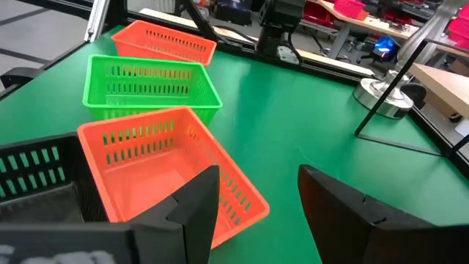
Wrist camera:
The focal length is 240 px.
- For alignment with the orange basket near <162, 169>, would you move the gripper left or right?
- Left
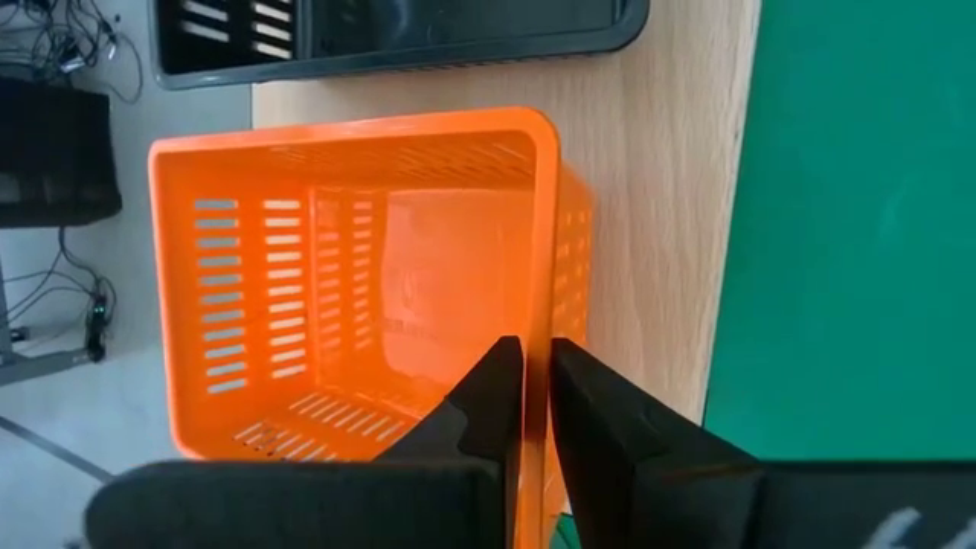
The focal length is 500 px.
- For alignment with the orange-red basket near <353, 290>, would you move the gripper left or right?
- Left
